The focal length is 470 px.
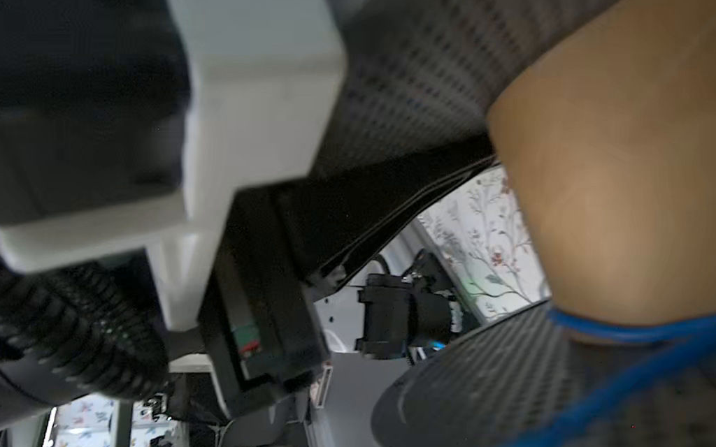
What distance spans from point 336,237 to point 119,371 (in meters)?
0.057

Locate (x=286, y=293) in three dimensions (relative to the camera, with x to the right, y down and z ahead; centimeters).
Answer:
(-1.8, 1.7, 11.8)

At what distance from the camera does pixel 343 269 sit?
166 mm

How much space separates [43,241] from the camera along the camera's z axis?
0.216 feet

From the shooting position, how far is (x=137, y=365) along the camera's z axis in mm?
106

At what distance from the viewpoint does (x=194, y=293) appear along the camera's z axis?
0.339ft

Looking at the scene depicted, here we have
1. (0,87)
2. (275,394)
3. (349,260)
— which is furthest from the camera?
(349,260)

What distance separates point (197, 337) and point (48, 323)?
0.180 ft

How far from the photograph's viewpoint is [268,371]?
0.114m

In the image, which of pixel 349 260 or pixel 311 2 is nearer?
pixel 311 2

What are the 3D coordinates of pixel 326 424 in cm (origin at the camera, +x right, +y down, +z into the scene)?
(-6.2, 37.8, 93.1)

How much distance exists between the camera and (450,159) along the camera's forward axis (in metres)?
0.141

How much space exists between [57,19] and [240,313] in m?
0.080

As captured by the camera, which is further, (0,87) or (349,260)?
(349,260)

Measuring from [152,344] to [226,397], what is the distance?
0.84 inches

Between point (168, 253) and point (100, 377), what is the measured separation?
0.096 feet

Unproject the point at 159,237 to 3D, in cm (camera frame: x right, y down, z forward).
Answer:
(-3.1, 0.2, 7.6)

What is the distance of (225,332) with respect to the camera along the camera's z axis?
118 mm

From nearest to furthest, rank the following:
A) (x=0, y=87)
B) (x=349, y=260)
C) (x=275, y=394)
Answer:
(x=0, y=87), (x=275, y=394), (x=349, y=260)

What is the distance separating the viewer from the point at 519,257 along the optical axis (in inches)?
19.26

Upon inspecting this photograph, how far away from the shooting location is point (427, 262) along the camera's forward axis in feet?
2.090
